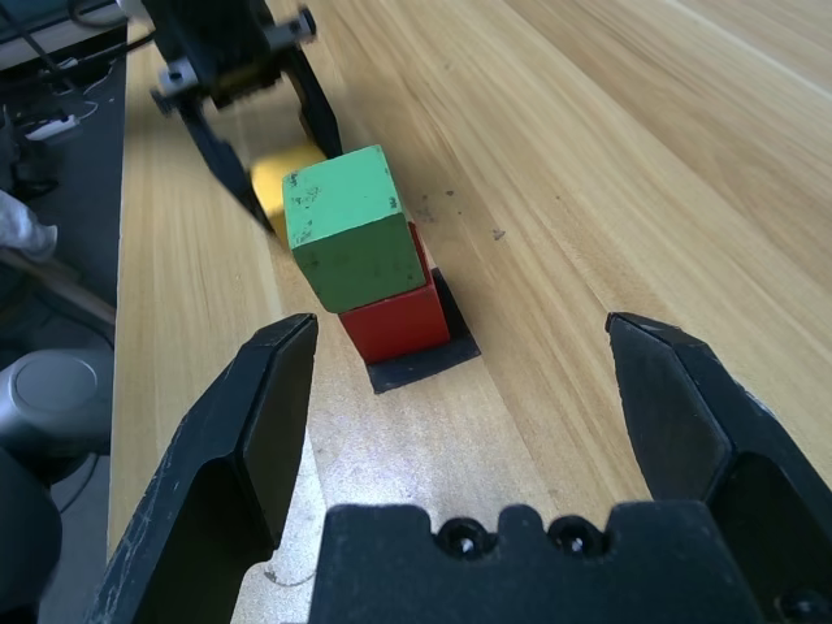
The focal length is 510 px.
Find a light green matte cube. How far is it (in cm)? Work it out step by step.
Pixel: (351, 243)
Opposite edges: (324, 161), (371, 301)
Size in the image = sqrt((371 - 324)^2 + (301 - 161)^2) = 148 px
Actual size ≈ 5.6 cm
Depth = focal length * actual size / size in the image = 510 * 5.6 / 148 = 19.3 cm
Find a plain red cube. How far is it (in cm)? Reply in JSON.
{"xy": [406, 324], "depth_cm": 21.3}
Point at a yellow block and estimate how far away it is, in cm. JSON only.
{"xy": [269, 169], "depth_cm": 26.0}
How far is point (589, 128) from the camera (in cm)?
29.0
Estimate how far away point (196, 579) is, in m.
0.072
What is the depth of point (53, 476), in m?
0.425
